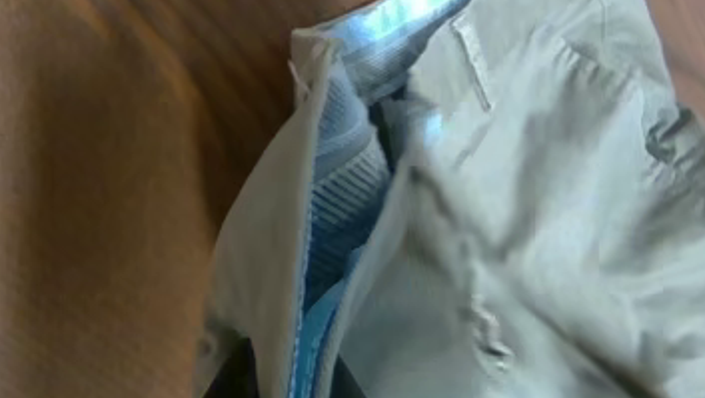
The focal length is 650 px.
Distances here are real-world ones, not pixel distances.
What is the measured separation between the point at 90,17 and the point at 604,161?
0.25 metres

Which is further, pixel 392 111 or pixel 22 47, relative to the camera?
pixel 392 111

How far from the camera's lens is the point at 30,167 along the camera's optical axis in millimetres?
214

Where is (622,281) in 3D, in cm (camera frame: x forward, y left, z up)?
(35.6, -13.8, -4.1)

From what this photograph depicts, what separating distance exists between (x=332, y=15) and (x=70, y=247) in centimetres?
14.7

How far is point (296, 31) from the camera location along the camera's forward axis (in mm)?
271

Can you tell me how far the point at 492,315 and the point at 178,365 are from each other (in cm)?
14.3

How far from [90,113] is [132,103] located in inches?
0.63

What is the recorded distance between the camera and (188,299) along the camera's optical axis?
0.25m

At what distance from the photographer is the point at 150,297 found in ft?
0.80

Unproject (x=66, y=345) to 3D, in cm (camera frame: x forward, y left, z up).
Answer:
(22.6, 10.2, -5.2)

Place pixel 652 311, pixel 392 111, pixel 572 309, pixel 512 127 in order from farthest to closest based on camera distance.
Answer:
pixel 652 311 > pixel 572 309 > pixel 512 127 > pixel 392 111

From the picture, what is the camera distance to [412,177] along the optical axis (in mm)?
278

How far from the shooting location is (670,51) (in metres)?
0.44

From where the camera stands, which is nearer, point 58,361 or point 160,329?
point 58,361

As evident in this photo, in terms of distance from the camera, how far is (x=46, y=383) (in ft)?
0.73

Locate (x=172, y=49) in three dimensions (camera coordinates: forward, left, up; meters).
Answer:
(0.241, 0.070, 0.058)

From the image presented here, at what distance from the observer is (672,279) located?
14.94 inches

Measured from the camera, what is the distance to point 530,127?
0.32 meters

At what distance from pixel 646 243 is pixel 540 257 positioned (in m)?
0.08

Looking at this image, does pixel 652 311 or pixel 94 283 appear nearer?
pixel 94 283

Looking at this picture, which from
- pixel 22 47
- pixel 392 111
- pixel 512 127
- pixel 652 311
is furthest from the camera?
pixel 652 311

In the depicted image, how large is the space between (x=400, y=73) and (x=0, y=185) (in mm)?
161
